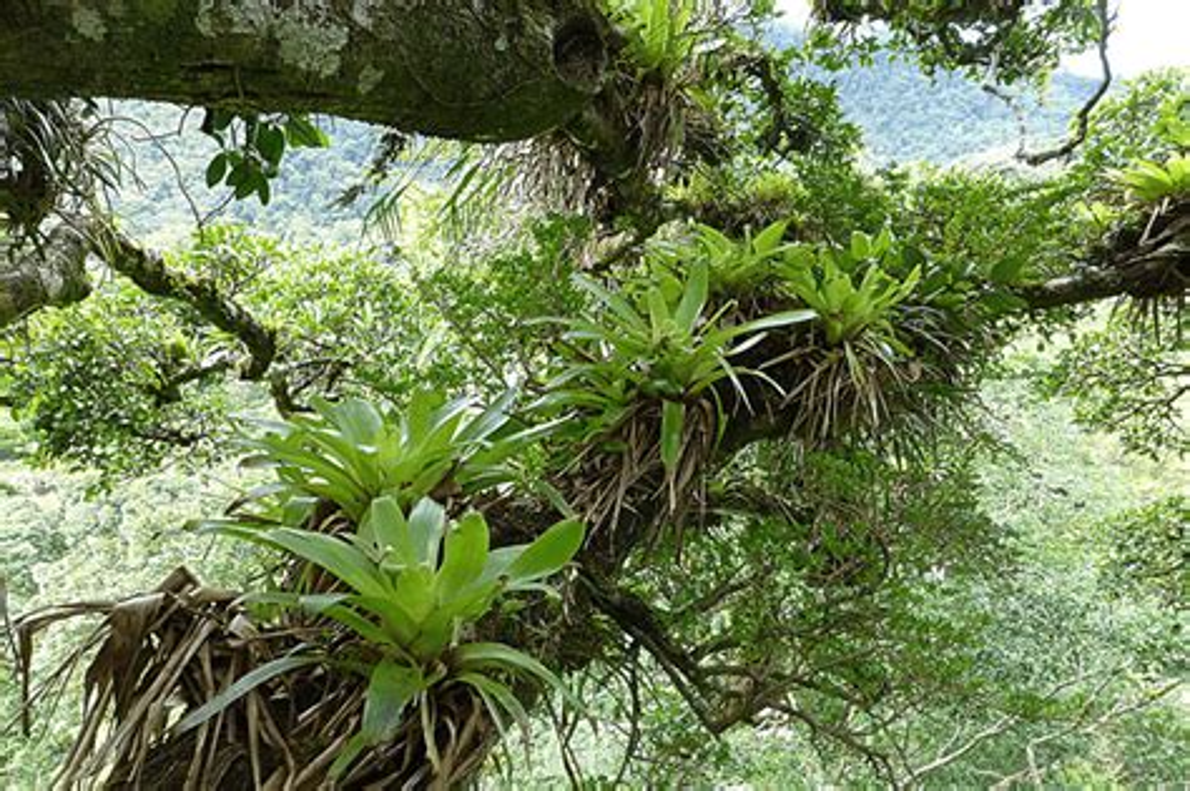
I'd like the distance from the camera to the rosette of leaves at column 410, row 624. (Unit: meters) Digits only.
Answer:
1.65
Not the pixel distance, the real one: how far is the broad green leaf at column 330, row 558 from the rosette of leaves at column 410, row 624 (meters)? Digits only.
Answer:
0.14
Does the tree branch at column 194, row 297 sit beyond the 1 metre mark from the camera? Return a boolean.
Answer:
True
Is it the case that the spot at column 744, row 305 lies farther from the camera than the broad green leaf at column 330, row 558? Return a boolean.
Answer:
True
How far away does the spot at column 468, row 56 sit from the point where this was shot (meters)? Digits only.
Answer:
1.70
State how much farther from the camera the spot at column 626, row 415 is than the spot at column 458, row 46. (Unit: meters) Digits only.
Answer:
0.39
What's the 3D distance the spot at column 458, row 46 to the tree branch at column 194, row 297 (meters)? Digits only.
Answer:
1.97
